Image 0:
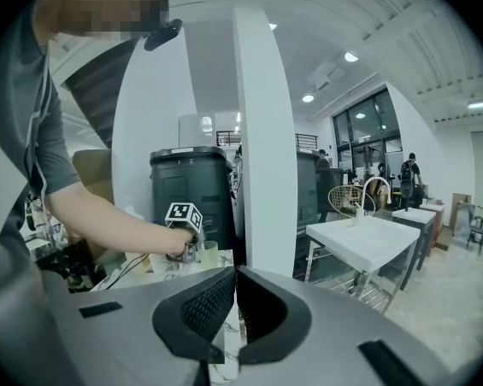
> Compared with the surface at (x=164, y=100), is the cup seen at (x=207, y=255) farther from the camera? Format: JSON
{"answer": false}
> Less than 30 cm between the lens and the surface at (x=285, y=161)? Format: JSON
{"answer": false}
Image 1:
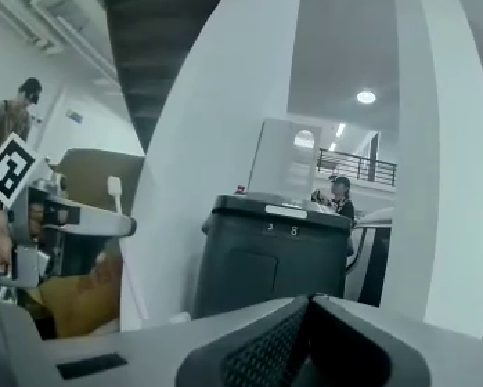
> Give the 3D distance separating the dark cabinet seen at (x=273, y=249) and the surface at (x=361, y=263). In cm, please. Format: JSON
{"answer_cm": 53}
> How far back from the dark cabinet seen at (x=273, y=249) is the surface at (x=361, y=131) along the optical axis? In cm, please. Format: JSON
{"answer_cm": 515}
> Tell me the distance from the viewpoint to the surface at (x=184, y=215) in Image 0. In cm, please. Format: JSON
{"answer_cm": 32}
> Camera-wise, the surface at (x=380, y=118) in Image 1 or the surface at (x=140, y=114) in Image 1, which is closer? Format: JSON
{"answer": "surface at (x=140, y=114) in Image 1"}
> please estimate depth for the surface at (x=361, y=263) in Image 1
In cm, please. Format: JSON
{"answer_cm": 86}
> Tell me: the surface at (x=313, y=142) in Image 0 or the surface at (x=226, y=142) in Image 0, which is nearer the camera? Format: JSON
{"answer": "surface at (x=226, y=142) in Image 0"}
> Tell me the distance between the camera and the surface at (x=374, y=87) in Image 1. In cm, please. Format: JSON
{"answer_cm": 418}
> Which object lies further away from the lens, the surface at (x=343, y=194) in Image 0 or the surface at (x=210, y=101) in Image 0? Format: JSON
{"answer": "surface at (x=210, y=101) in Image 0"}
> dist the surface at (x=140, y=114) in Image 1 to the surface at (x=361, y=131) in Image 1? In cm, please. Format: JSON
{"answer_cm": 623}
